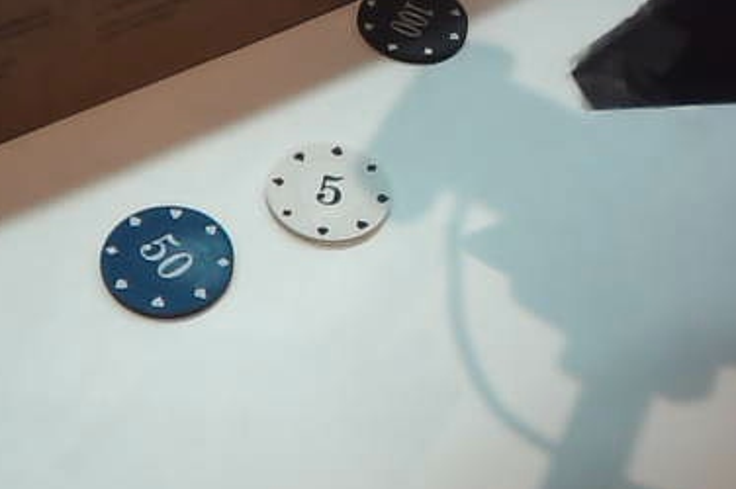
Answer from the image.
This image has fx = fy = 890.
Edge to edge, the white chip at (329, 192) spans 4 centimeters.
